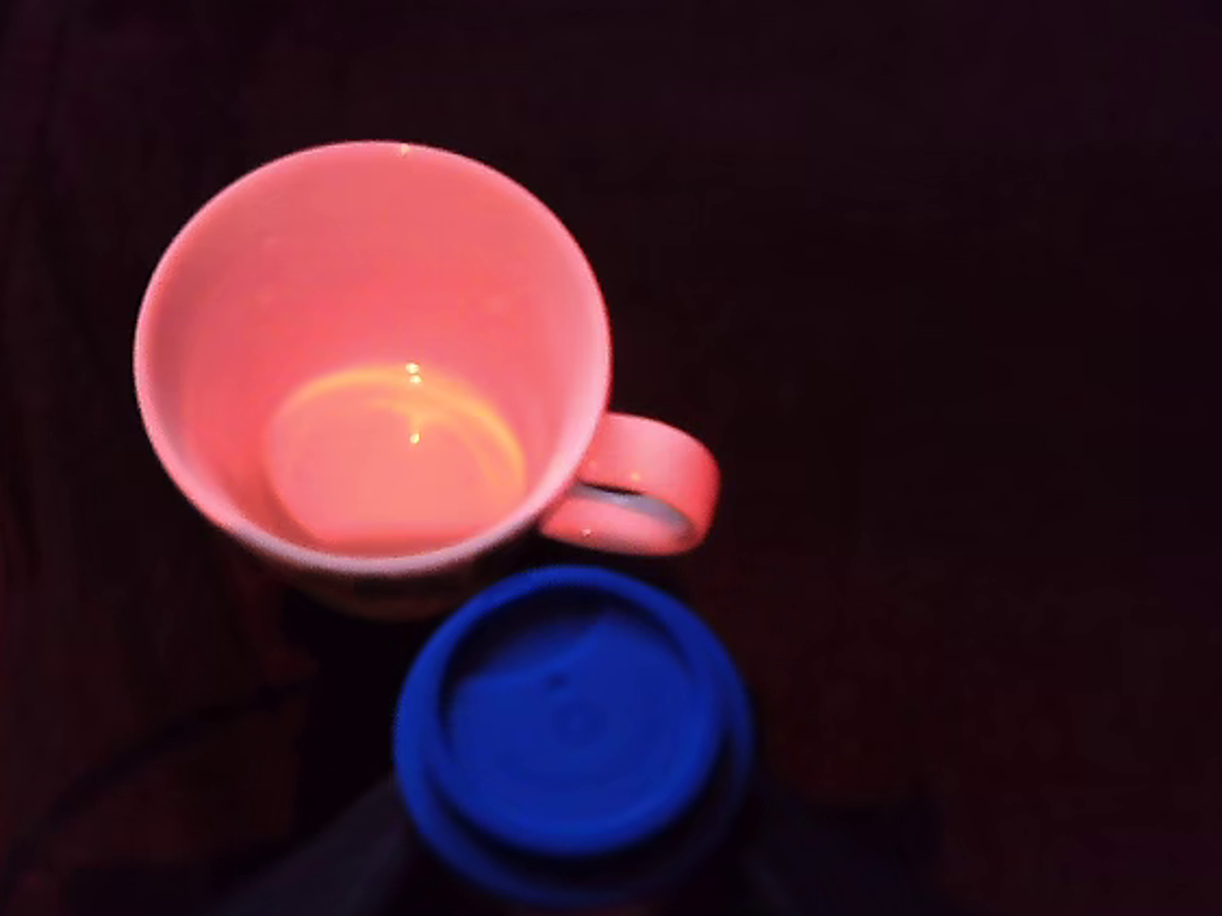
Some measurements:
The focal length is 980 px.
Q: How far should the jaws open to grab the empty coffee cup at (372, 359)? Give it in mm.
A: 81 mm
